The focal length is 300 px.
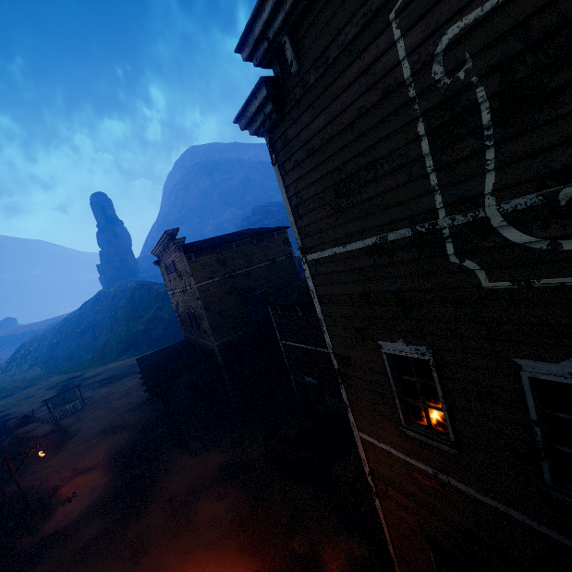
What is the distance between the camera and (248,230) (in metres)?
22.6

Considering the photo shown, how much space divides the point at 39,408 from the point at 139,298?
103ft

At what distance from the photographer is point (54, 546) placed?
13134mm

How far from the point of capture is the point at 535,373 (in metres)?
3.15

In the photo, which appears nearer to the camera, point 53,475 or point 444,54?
point 444,54

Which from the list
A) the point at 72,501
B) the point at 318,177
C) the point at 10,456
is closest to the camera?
the point at 318,177

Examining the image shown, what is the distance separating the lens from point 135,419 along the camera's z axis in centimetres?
2445

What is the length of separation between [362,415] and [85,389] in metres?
45.3

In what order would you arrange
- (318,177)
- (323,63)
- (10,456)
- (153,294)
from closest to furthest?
(323,63) < (318,177) < (10,456) < (153,294)

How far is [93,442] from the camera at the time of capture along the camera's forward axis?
22.5m

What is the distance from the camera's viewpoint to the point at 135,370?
41780 millimetres

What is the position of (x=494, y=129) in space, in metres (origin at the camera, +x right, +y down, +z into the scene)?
(2.01, -1.50, 2.83)

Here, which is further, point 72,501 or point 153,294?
point 153,294

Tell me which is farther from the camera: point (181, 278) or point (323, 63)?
point (181, 278)

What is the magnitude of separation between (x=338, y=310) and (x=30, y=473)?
2714cm

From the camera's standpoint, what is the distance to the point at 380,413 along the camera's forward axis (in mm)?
5652

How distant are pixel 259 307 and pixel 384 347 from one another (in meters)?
24.6

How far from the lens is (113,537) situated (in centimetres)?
1259

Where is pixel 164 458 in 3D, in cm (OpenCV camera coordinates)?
(-711, 1007, 1730)

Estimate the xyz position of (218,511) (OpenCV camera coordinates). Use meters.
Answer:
(-2.77, 9.28, 12.18)

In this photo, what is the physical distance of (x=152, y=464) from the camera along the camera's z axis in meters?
17.1

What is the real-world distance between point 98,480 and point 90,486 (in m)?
0.45

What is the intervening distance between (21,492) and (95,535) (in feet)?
23.7
